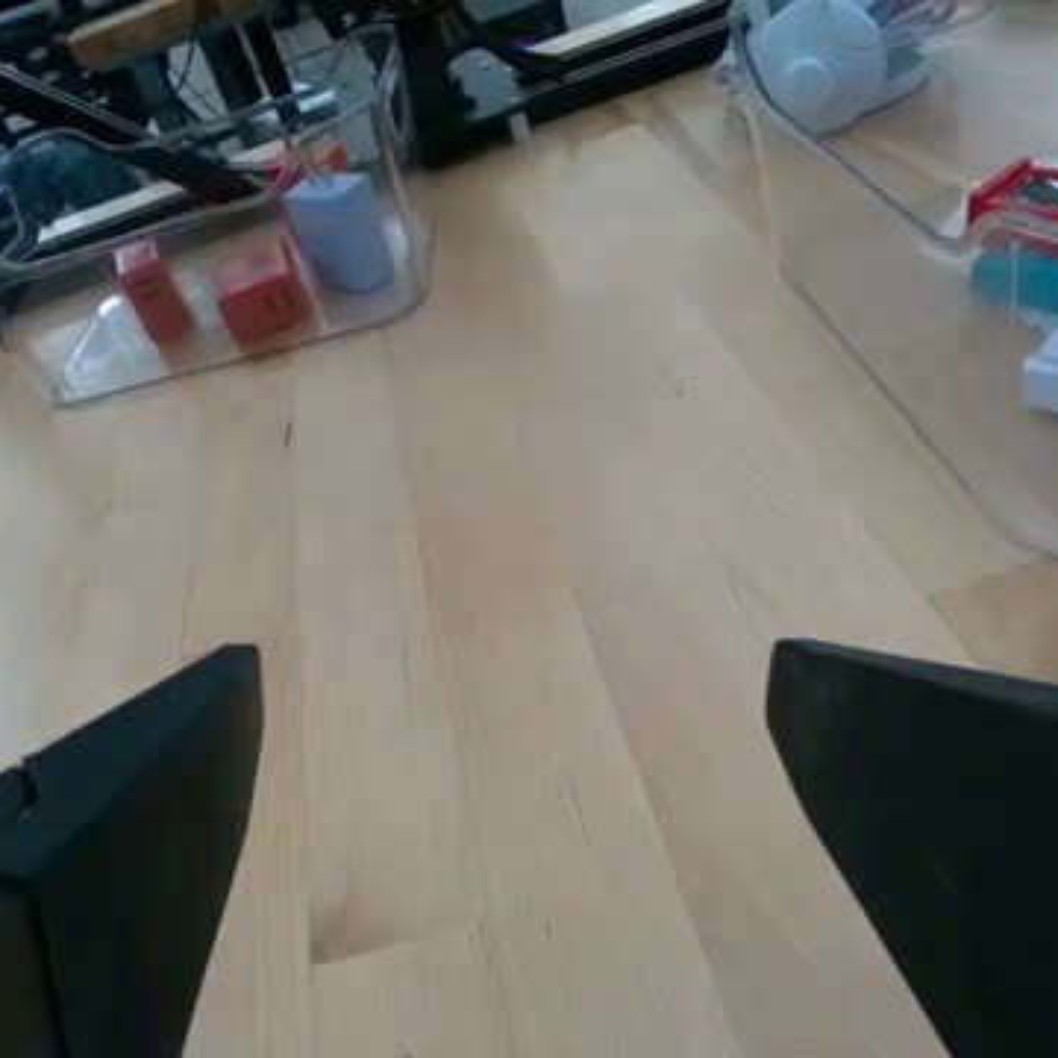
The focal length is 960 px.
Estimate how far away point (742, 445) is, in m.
0.344
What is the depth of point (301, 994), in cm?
23.8
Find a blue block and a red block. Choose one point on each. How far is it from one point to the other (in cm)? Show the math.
Blue block: at (333, 210), depth: about 48.4 cm
Red block: at (260, 289), depth: about 50.0 cm
Gap in the image plane: about 5.4 cm
Depth gap = 50.0 - 48.4 = 1.6 cm
Total distance = sqrt(gap in the image plane^2 + depth gap^2) = sqrt(5.4^2 + 1.6^2) = 5.6 cm
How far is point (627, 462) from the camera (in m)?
0.356
